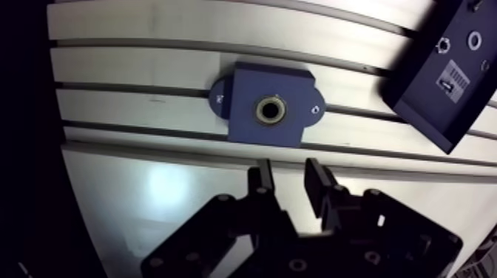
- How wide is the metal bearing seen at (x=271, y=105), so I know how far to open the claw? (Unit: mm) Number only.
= 29
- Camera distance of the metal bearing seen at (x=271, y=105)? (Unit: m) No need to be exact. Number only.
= 0.27
